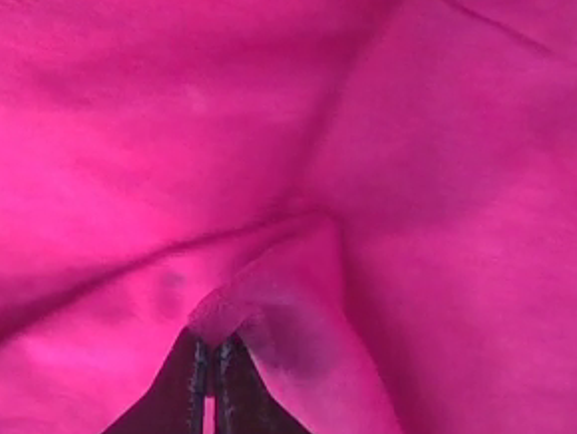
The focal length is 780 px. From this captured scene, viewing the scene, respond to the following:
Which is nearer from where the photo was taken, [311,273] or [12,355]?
[311,273]

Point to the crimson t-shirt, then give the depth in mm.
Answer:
(522, 62), 129 mm

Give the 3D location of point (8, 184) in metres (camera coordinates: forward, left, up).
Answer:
(0.151, 0.056, 0.007)

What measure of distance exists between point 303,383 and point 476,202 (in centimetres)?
4.9

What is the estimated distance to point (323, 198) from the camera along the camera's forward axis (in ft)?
0.500

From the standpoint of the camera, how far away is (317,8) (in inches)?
5.11

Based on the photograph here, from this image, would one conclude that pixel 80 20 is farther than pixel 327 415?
No

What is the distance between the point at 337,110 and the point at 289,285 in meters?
0.036

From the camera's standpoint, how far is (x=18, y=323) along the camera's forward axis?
0.588 ft

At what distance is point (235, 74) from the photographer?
0.135 m

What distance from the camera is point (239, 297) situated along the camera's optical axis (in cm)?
15.2

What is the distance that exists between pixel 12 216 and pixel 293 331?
6.2cm

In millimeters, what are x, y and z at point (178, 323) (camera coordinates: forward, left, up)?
(164, 24, -23)

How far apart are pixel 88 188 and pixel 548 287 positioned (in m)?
0.091

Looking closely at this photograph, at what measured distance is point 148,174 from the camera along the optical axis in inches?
5.78

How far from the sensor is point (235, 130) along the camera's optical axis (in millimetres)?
141

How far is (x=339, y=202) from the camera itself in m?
0.152

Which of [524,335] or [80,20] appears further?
[524,335]
